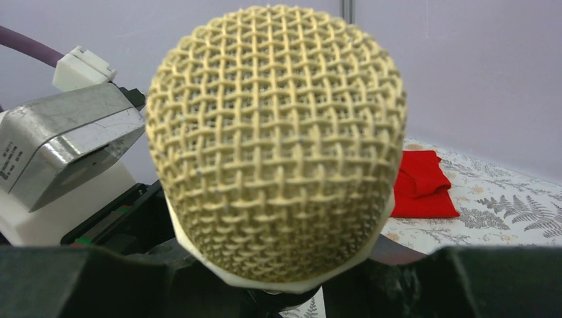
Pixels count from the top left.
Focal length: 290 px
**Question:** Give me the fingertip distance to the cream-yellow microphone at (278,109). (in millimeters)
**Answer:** 97 millimeters.

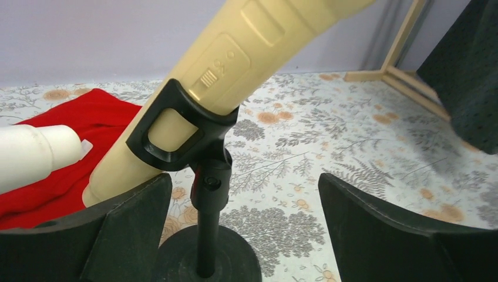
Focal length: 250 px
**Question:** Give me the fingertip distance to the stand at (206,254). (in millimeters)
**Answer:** 98 millimeters.

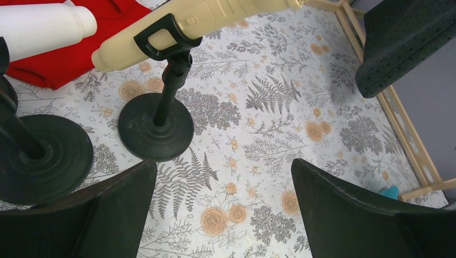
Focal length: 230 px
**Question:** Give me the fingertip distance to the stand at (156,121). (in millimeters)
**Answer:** 211 millimeters.

